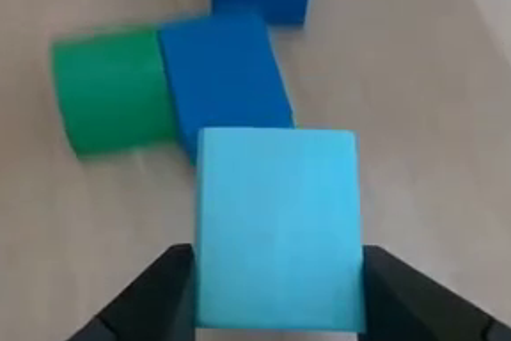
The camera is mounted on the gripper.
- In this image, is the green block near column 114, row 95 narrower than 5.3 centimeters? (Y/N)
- Y
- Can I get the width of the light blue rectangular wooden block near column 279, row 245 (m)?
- 0.028 meters wide.
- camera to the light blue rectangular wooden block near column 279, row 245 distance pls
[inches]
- I'd say 3.9 inches.
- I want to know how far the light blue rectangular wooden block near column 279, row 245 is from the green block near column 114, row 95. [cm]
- Close to 7.6 centimeters.
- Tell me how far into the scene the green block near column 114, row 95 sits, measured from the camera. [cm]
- Somewhere near 15.4 centimeters.
